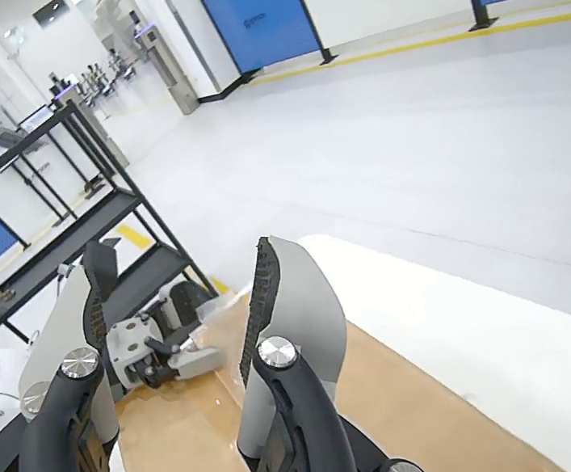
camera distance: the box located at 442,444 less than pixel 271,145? yes
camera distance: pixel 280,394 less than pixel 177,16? yes
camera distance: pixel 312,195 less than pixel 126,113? yes
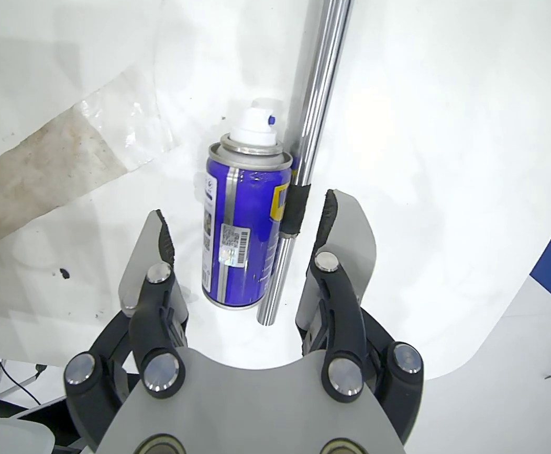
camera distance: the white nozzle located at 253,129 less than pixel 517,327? yes
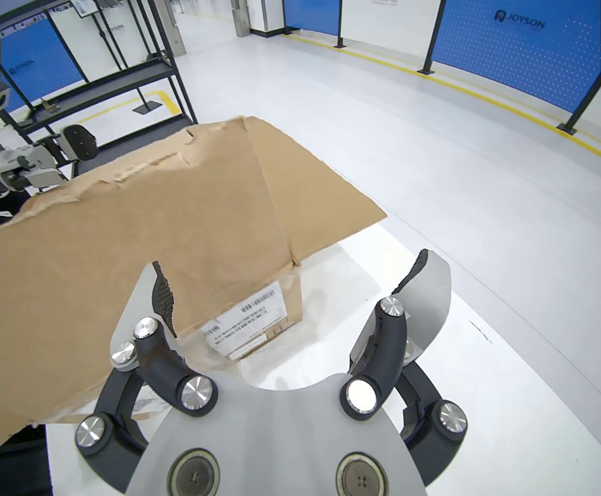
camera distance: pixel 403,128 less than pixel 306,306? no
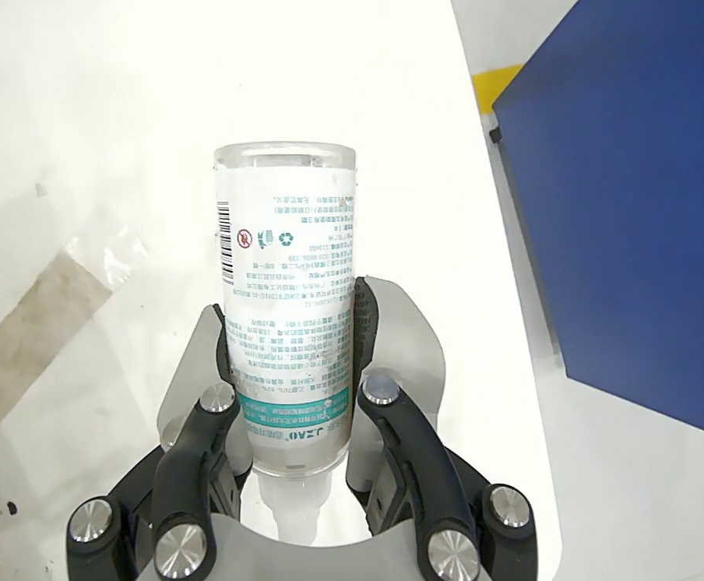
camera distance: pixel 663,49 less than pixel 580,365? yes
